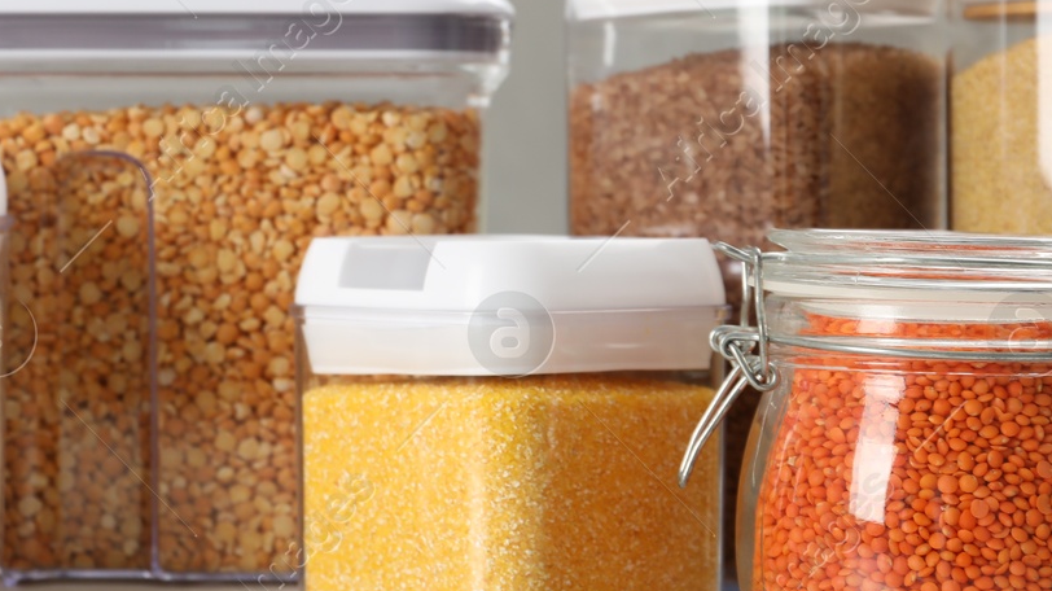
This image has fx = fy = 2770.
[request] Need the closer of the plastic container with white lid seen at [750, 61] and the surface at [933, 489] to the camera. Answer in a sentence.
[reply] Of the plastic container with white lid seen at [750, 61] and the surface at [933, 489], the one in front from the camera's view is the surface at [933, 489].
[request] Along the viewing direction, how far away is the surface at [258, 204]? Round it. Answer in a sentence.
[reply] The distance from the camera to the surface at [258, 204] is 77 cm.
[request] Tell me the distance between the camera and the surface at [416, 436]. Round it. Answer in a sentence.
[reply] The camera's distance to the surface at [416, 436] comes out to 69 cm.
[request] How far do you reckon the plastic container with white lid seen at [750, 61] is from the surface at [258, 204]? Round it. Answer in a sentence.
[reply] A string stretched from the plastic container with white lid seen at [750, 61] to the surface at [258, 204] would measure 14 cm.
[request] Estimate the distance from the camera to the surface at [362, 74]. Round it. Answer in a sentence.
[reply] The camera depth at the surface at [362, 74] is 78 cm.
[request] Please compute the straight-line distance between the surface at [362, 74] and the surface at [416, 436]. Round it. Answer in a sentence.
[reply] The distance separating the surface at [362, 74] and the surface at [416, 436] is roughly 12 cm.
